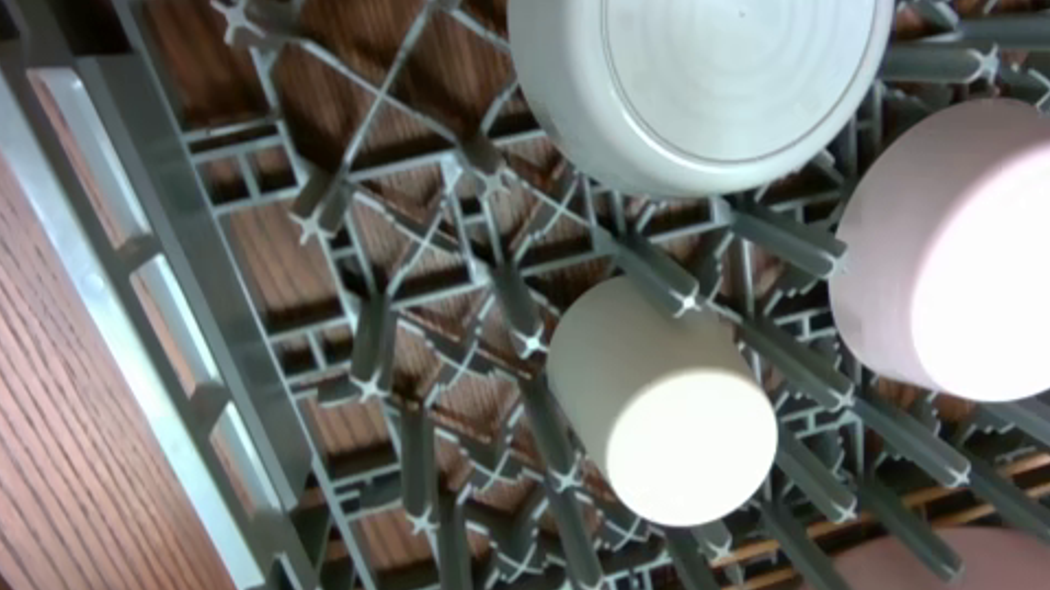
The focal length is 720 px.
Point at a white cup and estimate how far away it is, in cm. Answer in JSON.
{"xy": [660, 398], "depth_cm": 21.7}
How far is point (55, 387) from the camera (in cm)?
28.7
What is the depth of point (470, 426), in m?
0.325
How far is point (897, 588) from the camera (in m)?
0.301
